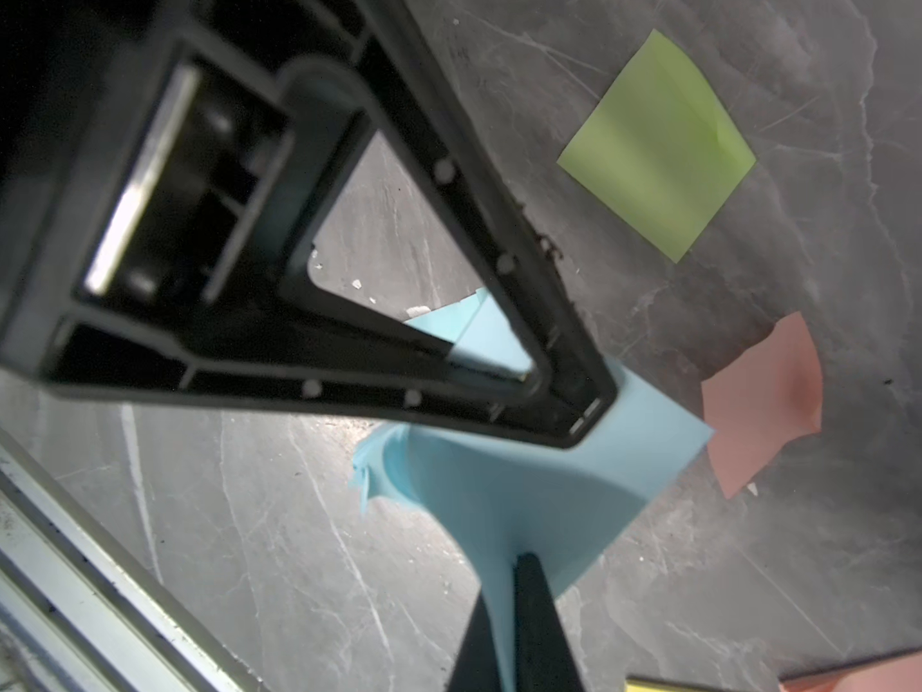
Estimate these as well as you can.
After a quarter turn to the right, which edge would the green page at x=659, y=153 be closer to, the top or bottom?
bottom
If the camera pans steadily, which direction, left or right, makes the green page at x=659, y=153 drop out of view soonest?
left
